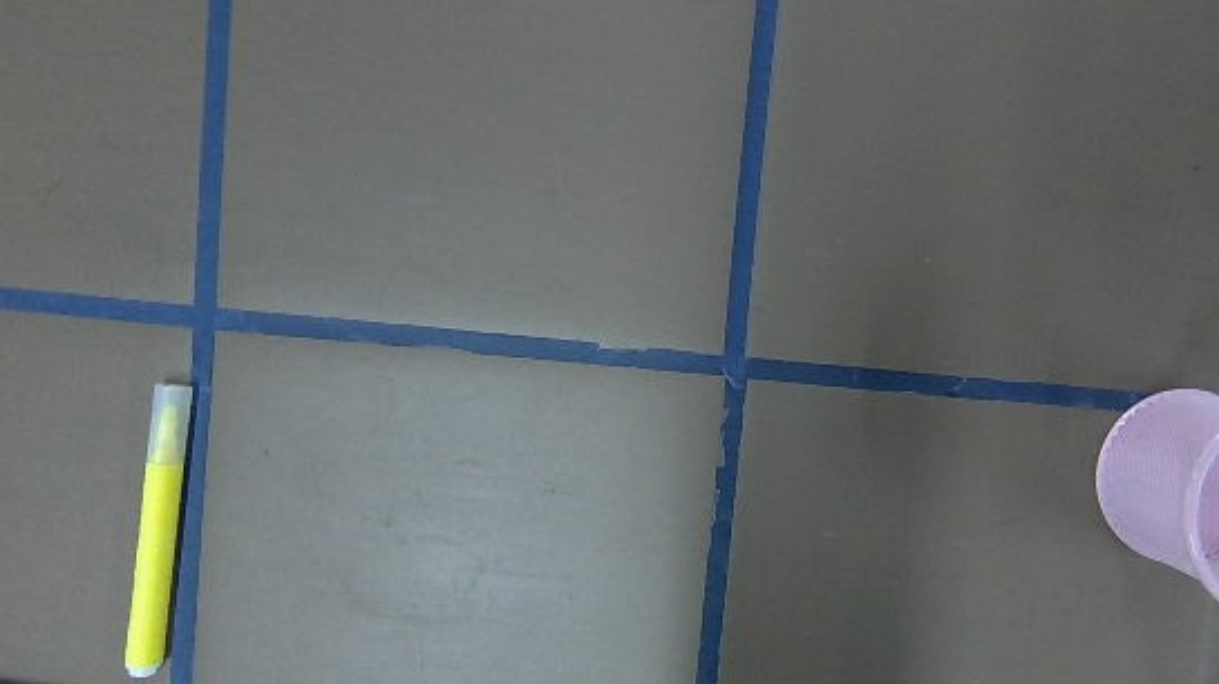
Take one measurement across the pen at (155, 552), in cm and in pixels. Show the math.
Physical size ≈ 13.3 cm
Opposite edges: (143, 677), (172, 385)
Size in the image = √((172 − 143)² + (677 − 385)²) = 293 px
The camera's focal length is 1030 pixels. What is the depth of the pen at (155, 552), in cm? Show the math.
Distance from the camera = focal length × physical size ÷ size in the image = 1030 × 13.3 ÷ 293 = 46.8 cm
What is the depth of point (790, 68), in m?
0.47
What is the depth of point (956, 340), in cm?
47.8
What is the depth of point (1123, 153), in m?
0.47
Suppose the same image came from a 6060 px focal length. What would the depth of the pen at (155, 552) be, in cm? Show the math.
Distance from the camera = focal length × physical size ÷ size in the image = 6060 × 13.3 ÷ 293 = 275.1 cm
